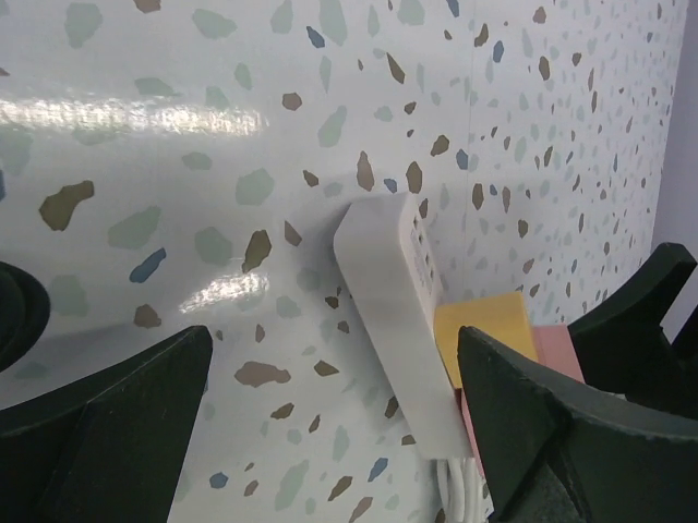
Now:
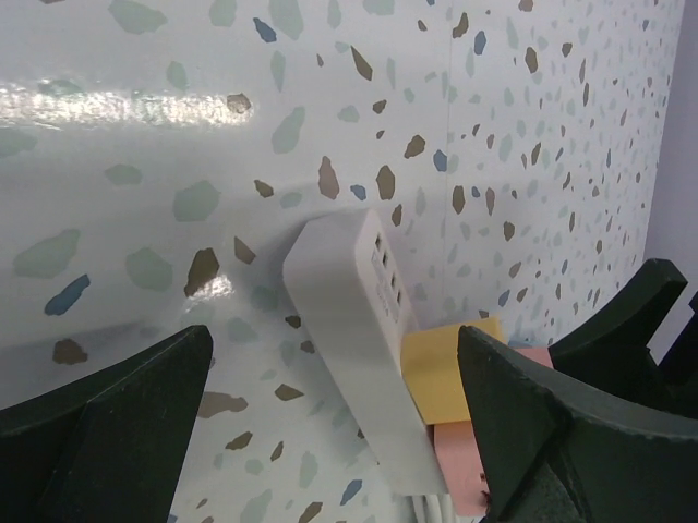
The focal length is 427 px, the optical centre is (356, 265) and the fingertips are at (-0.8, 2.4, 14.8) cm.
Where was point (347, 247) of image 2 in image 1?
[392, 221]
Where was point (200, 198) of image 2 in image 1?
[257, 185]
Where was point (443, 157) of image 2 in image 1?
[464, 156]
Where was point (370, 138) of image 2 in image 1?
[401, 136]
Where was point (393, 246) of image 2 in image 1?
[425, 229]
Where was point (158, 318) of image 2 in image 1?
[220, 290]
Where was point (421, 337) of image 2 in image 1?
[451, 308]
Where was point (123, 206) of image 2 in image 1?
[195, 189]
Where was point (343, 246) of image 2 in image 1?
[388, 220]
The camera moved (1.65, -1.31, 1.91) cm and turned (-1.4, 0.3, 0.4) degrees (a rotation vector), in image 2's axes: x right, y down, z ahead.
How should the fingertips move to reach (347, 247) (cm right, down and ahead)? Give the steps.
Match in image 1: (392, 221)
Lens distortion: small
Without the rotation = (392, 221) rotated by (1.4, -0.3, -0.4) degrees = (390, 210)
Parallax in x = 390 - 347 = 43 px
Pixels from centre = 390 - 356 = 34 px
Depth = (focal length · move right - pixels from centre · move ahead) / parallax = (427 · 1.65 - 34 · 1.91) / 43 = (704.55 - 64.94) / 43 = 639.61 / 43 = 14.9 cm
Right of the camera = (x - centre x) · depth / focal length = (347 - 356) · 14.9 / 427 = -0.3 cm
Down from the camera = (y - centre y) · depth / focal length = (247 - 265) · 14.9 / 427 = -0.6 cm
Offset = (right, down, depth) - fingertips = (-0.3, -0.6, 14.9) - (-0.8, 2.4, 14.8) = (0.5, -3.0, 0.1) cm
Between the fingers? no
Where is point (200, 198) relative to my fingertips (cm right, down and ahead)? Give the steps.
Match in image 1: (257, 185)
Lens distortion: small
Without the rotation = (257, 185) rotated by (1.4, -0.3, -0.4) degrees = (254, 175)
Parallax in x = 254 - 200 = 54 px
Pixels from centre = 254 - 356 = -102 px
Depth = (focal length · move right - pixels from centre · move ahead) / parallax = (427 · 1.65 - (-102) · 1.91) / 54 = (704.55 - (-194.82)) / 54 = 899.37 / 54 = 16.7 cm
Right of the camera = (x - centre x) · depth / focal length = (200 - 356) · 16.7 / 427 = -6.1 cm
Down from the camera = (y - centre y) · depth / focal length = (198 - 265) · 16.7 / 427 = -2.6 cm
Offset = (right, down, depth) - fingertips = (-6.1, -2.6, 16.7) - (-0.8, 2.4, 14.8) = (-5.3, -5.0, 1.9) cm
Between the fingers? no
